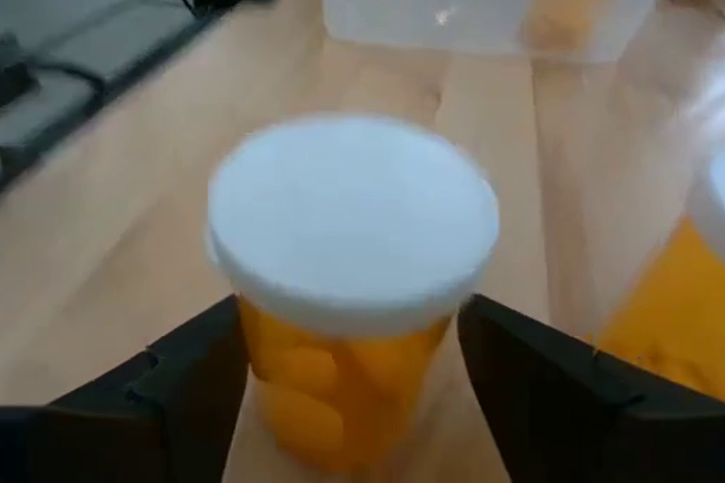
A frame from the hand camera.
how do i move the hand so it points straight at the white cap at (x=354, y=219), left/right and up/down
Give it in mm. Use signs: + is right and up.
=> [-5, 33]
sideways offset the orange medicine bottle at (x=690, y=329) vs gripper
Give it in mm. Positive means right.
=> 56
